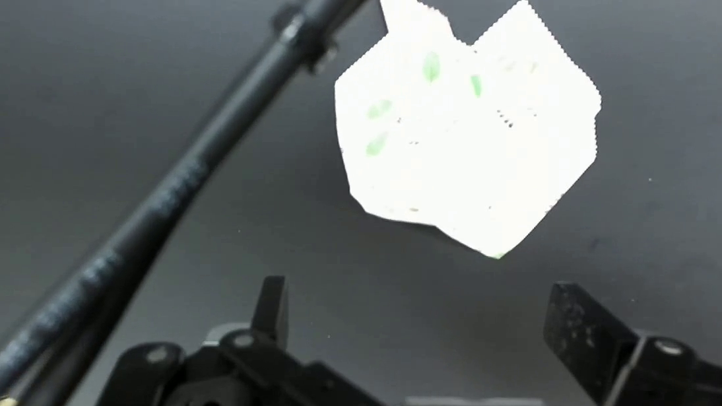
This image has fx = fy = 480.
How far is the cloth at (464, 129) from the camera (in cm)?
30.8
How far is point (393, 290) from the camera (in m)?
0.377
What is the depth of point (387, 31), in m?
0.304
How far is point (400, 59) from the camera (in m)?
0.308
